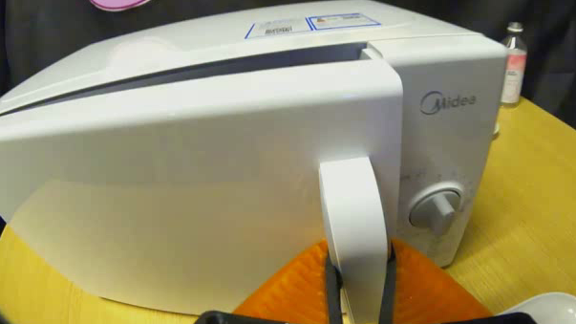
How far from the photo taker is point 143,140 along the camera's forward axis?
0.113 meters

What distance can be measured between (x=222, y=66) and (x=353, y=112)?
6.8 centimetres

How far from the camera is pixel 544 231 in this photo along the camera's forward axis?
255 mm

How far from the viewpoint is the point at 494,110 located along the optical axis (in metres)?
0.124

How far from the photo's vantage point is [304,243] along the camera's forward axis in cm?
15.0

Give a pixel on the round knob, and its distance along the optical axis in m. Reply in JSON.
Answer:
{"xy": [436, 210], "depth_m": 0.155}

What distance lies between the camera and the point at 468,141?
0.136m

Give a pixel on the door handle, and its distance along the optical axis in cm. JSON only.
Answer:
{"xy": [354, 227], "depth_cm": 10.5}

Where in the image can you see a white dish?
(574, 323)

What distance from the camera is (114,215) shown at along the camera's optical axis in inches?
5.76

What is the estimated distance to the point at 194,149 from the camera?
0.115 meters

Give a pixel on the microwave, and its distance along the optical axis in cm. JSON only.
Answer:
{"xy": [213, 151], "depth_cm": 11.5}

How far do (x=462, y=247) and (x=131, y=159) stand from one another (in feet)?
1.048

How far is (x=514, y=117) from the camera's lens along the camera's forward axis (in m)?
0.452

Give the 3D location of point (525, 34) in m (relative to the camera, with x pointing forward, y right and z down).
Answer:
(0.486, 0.539, -0.325)

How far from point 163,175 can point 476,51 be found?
14.9 cm

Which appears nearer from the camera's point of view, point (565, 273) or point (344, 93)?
point (344, 93)

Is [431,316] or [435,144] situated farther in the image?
[435,144]

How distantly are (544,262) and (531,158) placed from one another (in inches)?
8.34

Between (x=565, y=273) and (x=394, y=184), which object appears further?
(x=565, y=273)

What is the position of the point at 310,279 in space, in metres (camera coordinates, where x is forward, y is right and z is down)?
(0.108, 0.006, 0.050)
